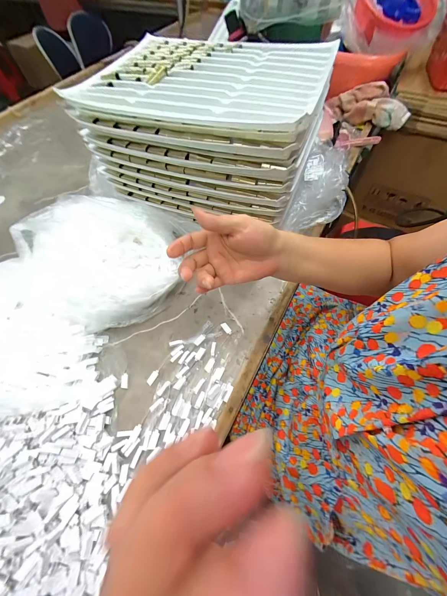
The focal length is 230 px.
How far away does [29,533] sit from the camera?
0.853 ft

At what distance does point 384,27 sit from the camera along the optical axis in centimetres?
60.2

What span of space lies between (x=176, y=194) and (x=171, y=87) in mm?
160

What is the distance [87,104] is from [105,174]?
4.93 inches

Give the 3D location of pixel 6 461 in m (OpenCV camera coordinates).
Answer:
(-0.272, 0.204, 0.283)

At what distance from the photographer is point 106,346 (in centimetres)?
41.2

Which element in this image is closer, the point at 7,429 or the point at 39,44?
the point at 7,429

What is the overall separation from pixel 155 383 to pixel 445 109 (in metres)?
1.00

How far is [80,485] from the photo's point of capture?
11.89 inches

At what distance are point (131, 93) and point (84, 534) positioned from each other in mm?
642

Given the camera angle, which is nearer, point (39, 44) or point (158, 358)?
point (158, 358)

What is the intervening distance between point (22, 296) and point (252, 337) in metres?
0.41

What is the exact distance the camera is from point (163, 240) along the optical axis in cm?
42.8

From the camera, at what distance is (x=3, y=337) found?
0.37m

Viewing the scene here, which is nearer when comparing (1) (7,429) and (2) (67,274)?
(1) (7,429)

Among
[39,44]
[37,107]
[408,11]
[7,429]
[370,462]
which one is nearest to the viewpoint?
[370,462]

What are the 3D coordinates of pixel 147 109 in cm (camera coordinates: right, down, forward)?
(-11.8, -29.0, 34.8)

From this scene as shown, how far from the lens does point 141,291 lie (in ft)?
1.32

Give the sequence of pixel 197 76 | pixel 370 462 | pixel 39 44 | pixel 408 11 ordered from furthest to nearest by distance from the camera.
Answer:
pixel 39 44 → pixel 408 11 → pixel 197 76 → pixel 370 462

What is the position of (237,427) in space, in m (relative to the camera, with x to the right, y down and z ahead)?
(0.027, 0.245, 0.426)

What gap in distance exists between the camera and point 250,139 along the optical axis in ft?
1.07

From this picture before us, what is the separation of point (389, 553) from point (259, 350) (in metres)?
0.28

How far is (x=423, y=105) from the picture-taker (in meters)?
0.63
